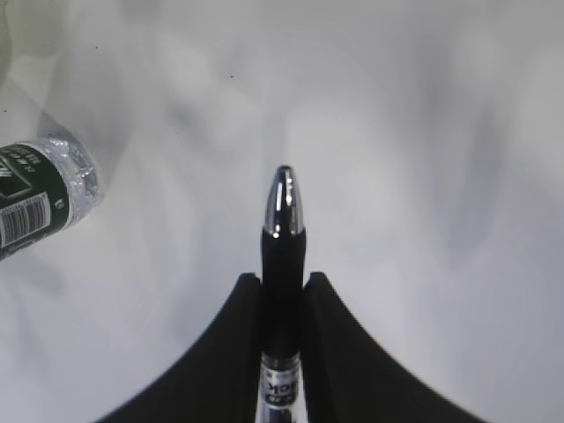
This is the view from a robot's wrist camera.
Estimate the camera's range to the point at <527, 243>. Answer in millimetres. 203 mm
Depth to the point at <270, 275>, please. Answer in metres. 0.104 m
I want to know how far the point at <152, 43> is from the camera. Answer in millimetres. 237 mm
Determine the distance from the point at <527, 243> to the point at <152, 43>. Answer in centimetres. 21.6 cm
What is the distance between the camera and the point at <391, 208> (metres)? 0.221 m
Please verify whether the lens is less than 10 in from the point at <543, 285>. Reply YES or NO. YES
